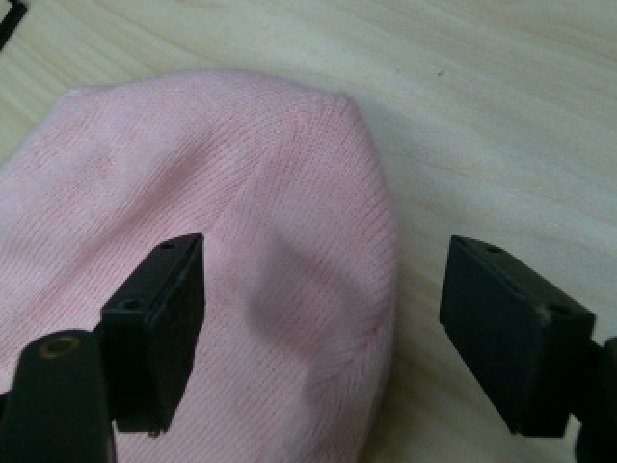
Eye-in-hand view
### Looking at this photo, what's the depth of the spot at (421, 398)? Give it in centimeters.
It's 13.2 cm away.

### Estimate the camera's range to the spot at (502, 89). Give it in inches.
About 5.4 in from the camera.

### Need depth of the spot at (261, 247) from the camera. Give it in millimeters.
109 mm from the camera.

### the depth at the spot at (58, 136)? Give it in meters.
I'd estimate 0.140 m.

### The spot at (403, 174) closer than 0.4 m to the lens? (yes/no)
yes

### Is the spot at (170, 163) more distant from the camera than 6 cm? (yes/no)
yes

